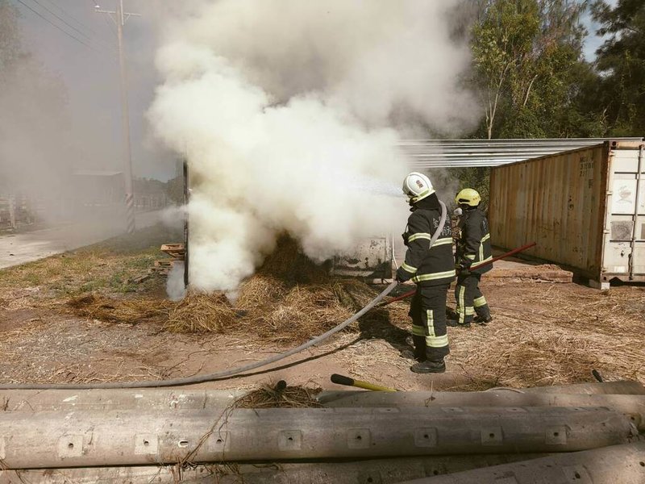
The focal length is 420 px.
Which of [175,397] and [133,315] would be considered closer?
[175,397]

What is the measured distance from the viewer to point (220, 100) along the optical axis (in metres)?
6.06

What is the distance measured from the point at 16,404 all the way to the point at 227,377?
1.63 m

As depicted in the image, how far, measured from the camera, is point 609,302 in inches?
269

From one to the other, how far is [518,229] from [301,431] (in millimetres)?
10053

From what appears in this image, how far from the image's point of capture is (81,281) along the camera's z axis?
8.66 metres

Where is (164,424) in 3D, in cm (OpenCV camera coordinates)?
(-92, 107, 245)

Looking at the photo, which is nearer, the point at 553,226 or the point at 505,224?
the point at 553,226

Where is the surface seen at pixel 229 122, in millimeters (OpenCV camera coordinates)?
(-1365, -1755, 6113)

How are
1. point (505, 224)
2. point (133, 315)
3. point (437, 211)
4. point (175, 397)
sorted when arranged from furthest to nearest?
1. point (505, 224)
2. point (133, 315)
3. point (437, 211)
4. point (175, 397)

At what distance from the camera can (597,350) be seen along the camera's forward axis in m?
4.68

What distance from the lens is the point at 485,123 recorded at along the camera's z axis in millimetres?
20094

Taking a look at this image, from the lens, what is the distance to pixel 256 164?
20.4ft

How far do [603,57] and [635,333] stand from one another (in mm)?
25257

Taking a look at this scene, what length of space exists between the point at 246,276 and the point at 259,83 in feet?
9.99

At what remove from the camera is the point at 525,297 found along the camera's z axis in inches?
289

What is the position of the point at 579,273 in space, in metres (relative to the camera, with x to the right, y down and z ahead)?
(5.14, 0.64, 8.34)

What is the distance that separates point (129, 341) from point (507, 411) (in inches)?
165

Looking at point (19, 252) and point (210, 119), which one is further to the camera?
point (19, 252)

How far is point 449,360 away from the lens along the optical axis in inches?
178

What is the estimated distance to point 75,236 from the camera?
18453mm

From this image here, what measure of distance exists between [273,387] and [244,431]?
29.7 inches

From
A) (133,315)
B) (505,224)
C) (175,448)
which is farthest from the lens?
(505,224)
